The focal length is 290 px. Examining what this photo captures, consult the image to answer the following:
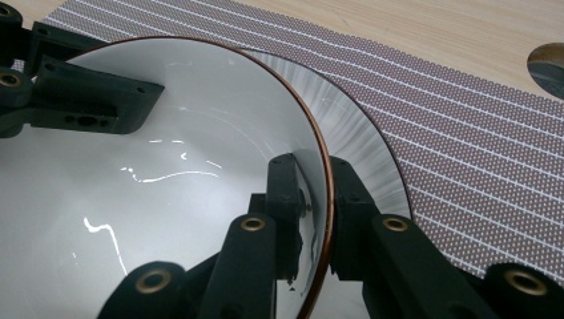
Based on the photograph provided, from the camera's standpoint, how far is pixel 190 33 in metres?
0.21

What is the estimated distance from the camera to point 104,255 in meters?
0.13

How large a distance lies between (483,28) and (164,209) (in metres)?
0.23

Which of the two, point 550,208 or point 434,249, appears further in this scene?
point 550,208

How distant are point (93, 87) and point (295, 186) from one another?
63 millimetres

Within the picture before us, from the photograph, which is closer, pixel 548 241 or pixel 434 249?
pixel 434 249

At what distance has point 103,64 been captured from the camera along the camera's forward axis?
0.09 m

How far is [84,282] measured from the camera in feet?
0.39

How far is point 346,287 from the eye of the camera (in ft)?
0.32

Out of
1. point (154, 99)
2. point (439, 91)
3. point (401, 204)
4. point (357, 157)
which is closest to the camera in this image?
point (154, 99)

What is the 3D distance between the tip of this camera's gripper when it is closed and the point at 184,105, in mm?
54

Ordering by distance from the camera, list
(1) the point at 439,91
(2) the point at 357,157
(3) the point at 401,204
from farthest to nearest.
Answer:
(1) the point at 439,91
(2) the point at 357,157
(3) the point at 401,204

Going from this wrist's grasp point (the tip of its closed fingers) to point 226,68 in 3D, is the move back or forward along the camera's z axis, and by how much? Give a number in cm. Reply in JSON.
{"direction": "back", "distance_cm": 2.0}

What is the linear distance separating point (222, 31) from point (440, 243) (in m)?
0.19

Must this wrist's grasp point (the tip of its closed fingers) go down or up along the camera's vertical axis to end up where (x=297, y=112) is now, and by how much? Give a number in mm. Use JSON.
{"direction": "up", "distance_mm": 20}

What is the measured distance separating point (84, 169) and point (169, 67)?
6.7 centimetres

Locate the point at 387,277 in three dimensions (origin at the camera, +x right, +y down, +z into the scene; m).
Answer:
(0.021, 0.023, 0.057)

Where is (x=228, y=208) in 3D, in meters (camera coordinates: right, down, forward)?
(-0.025, 0.023, 0.135)

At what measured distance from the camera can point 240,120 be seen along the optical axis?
11.2 cm

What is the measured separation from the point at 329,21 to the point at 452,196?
0.14 m

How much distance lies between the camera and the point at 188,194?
0.14 metres

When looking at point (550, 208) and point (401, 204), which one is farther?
point (550, 208)

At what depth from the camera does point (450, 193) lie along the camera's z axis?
0.15 m

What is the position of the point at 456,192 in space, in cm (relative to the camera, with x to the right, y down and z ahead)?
(9.1, 1.7, 14.8)

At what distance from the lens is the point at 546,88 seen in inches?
7.09

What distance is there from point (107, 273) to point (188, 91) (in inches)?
3.43

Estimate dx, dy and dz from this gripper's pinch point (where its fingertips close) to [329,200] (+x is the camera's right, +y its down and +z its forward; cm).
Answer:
(0.3, 0.4, -4.0)
